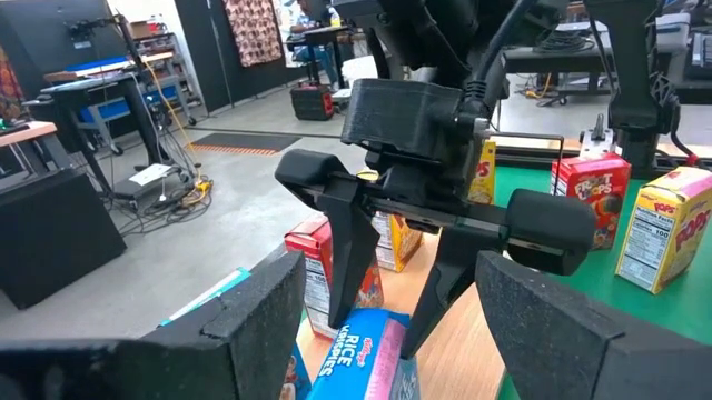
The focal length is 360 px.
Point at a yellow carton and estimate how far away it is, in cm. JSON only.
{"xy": [673, 203], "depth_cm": 34.8}
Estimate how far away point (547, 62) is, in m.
1.002
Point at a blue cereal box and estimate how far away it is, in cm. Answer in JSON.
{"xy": [364, 372], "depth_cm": 17.8}
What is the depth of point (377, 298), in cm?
37.4
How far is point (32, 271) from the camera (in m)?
2.048
